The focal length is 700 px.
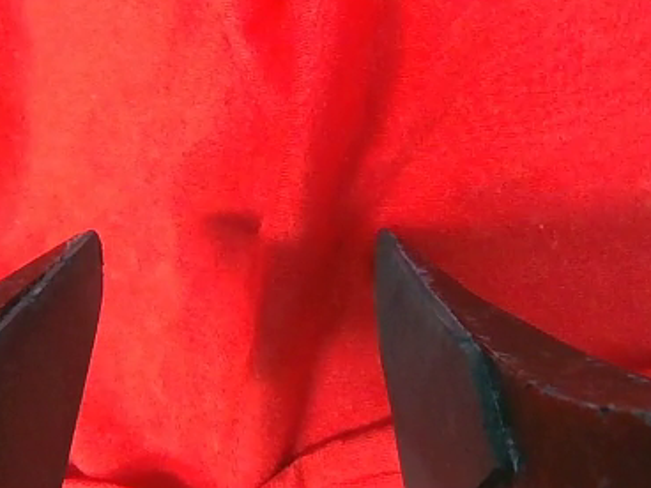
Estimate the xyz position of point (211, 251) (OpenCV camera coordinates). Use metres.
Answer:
(-0.027, 0.002, 0.166)

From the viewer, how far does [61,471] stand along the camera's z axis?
0.122 m

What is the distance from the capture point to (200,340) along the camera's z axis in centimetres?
17.4

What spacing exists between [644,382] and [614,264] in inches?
2.43

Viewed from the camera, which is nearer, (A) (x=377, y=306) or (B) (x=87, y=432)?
(A) (x=377, y=306)

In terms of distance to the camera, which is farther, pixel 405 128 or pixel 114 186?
pixel 114 186

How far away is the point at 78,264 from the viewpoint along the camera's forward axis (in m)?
0.129

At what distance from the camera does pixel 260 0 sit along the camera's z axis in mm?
143

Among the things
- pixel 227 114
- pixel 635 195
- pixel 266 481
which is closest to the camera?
pixel 635 195

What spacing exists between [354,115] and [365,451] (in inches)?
3.05

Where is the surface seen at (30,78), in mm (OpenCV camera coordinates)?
(-77, -43, 171)

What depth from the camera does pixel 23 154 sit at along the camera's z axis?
179mm

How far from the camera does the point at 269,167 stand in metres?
0.154

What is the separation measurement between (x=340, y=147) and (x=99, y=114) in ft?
0.208

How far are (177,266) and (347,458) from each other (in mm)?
61

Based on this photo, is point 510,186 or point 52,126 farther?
point 52,126

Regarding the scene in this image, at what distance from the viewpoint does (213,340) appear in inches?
6.79

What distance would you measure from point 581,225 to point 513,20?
0.133ft

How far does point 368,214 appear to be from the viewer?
0.150m

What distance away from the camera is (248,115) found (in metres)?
0.152

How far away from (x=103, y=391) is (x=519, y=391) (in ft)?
0.481

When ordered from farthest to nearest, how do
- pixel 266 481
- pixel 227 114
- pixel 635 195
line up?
1. pixel 266 481
2. pixel 227 114
3. pixel 635 195

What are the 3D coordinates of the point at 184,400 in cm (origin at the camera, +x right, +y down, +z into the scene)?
(-3.7, 4.0, 18.2)
